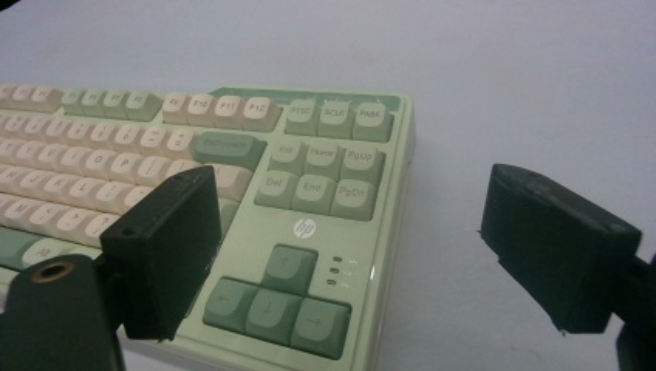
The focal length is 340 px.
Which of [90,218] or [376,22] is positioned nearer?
[90,218]

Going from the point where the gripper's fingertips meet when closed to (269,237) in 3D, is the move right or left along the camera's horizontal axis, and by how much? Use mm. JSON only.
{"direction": "left", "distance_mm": 34}

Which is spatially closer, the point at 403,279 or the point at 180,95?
the point at 403,279

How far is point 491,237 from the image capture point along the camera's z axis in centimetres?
9.3

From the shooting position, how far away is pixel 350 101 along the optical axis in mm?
189

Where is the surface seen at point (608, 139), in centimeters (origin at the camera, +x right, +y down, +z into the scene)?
(15.7, -2.5, 18.6)

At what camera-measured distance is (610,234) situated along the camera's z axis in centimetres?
6.4

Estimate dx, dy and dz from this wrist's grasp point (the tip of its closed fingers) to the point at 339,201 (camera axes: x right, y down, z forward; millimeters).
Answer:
(-4, 1, 35)

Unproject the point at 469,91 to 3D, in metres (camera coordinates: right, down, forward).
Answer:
(0.096, -0.063, 0.227)

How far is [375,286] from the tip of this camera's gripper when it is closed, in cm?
3.9

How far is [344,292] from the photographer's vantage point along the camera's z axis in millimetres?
130

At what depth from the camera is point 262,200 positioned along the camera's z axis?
0.158 metres

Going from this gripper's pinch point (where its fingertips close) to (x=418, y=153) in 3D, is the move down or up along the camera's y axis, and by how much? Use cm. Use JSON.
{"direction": "up", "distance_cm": 2.6}

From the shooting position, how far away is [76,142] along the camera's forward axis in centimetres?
20.5

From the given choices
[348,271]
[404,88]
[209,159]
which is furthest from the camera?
[404,88]

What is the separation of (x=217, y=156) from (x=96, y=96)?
11.6cm

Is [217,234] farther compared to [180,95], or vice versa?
[180,95]

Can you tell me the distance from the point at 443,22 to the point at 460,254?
213 mm

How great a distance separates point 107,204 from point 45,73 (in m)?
0.273

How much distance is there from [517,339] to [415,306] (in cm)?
4.2

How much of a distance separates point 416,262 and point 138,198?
0.142m

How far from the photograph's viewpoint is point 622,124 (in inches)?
7.53

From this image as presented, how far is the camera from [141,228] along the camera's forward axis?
0.068 meters

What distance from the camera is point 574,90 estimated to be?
213mm

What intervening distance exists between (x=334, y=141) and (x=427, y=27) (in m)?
0.178

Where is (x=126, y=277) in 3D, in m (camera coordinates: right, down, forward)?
(-0.040, 0.018, 0.067)

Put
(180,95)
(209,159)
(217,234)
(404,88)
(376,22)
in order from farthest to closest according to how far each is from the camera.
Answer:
1. (376,22)
2. (404,88)
3. (180,95)
4. (209,159)
5. (217,234)
